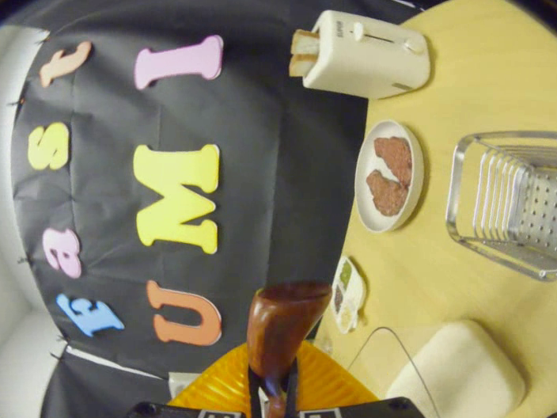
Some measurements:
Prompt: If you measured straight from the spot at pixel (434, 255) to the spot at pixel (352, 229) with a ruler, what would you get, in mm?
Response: About 313mm.

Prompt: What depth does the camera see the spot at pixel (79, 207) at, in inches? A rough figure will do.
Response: About 30in.

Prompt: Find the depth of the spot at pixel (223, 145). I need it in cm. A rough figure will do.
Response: About 69cm.

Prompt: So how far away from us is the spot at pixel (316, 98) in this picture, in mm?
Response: About 635mm.

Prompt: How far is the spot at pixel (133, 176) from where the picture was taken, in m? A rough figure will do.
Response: About 0.73m.

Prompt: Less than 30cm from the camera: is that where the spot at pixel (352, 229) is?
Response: No.

